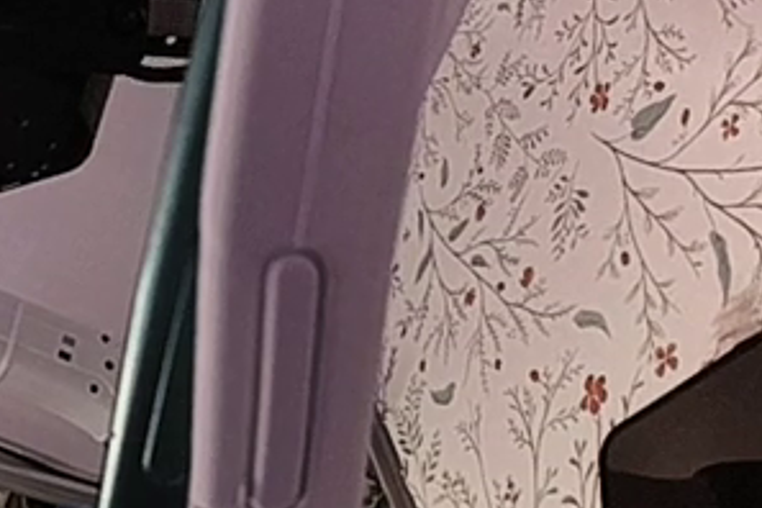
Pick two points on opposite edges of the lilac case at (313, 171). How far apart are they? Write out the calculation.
Real size ~ 1.2 cm
Endpoints: (207, 157), (403, 183)
Size in the image = sqrt((403 - 207)**2 + (183 - 157)**2) = 198 px
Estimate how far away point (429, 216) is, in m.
0.60
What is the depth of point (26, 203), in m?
0.75
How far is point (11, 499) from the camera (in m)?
1.32
